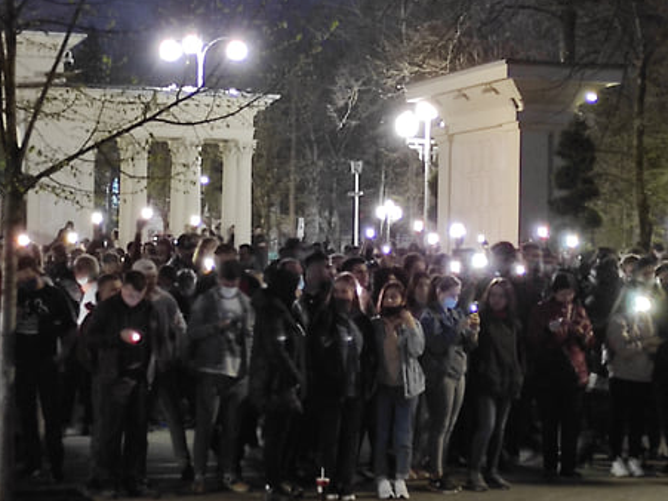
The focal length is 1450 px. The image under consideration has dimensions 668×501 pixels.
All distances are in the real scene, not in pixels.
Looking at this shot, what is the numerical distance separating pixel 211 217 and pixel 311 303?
5033 cm

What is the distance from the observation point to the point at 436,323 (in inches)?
500

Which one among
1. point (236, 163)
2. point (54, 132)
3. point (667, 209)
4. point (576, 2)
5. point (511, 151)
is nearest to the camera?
point (576, 2)

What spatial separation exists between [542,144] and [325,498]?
13511 millimetres

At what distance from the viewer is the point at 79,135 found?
41.5m

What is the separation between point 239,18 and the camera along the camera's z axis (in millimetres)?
13536

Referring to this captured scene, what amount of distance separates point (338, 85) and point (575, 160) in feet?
80.1

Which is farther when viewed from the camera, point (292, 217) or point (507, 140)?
point (292, 217)

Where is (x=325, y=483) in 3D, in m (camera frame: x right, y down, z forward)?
(-0.08, 1.94, 12.16)

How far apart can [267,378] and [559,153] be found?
20.2m

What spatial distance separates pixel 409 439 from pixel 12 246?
3772mm

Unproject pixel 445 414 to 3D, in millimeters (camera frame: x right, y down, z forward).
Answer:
(967, 1430, 12841)

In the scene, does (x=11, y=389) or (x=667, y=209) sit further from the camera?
(x=667, y=209)

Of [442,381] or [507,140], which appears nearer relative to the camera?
[442,381]

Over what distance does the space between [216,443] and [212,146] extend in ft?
130

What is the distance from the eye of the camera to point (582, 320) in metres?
13.5

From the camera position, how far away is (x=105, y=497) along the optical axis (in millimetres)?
12102

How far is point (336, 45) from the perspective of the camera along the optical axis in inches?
2652

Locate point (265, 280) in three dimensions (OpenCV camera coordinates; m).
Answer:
(-0.58, 0.26, 12.34)

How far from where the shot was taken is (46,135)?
38132 millimetres

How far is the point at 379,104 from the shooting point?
63.1 meters

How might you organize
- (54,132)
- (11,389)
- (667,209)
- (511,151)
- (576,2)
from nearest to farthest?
(11,389)
(576,2)
(511,151)
(54,132)
(667,209)

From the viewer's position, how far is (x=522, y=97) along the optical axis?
24366 millimetres
